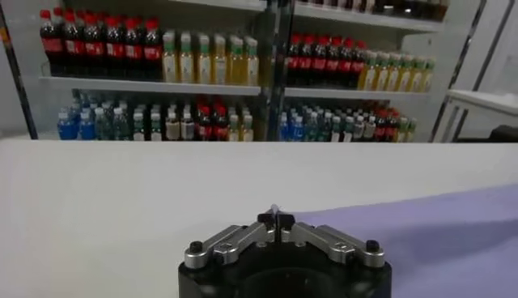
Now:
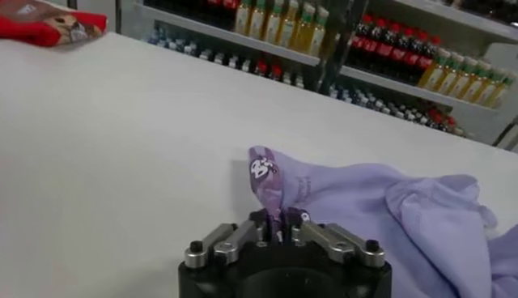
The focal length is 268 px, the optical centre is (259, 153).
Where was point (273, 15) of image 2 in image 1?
[202, 56]
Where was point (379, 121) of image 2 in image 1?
[358, 154]
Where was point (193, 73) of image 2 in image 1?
[131, 166]
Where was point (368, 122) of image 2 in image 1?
[350, 160]
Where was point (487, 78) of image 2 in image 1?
[413, 68]
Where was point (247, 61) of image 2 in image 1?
[187, 107]
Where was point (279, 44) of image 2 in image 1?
[216, 82]
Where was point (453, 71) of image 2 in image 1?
[384, 68]
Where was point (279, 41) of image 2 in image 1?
[215, 80]
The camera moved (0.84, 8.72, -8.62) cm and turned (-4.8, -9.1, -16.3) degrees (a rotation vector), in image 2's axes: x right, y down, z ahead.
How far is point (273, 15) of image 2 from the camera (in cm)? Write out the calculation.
Match in image 1: (202, 56)
Lens distortion: small
Without the rotation = (202, 56) rotated by (4.8, 9.1, 16.3) degrees = (277, 25)
Disparity in y = 25 - 15 = 10 px
Pixels from centre = 25 - 153 = -128 px
Depth = (focal length * move down - pixels from centre * move ahead) / disparity = (268 * 8.72 - (-128) * (-8.62)) / 10 = (2336.96 - 1103.36) / 10 = 1233.6 / 10 = 123.4 cm
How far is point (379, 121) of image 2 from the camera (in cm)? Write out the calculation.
Match in image 1: (358, 154)
Lens distortion: small
Without the rotation = (358, 154) rotated by (4.8, 9.1, 16.3) degrees = (408, 167)
Disparity in y = 167 - 121 = 46 px
Pixels from centre = 167 - 153 = 14 px
Depth = (focal length * move down - pixels from centre * move ahead) / disparity = (268 * 8.72 - 14 * (-8.62)) / 46 = (2336.96 - (-120.68)) / 46 = 2457.64 / 46 = 53.4 cm
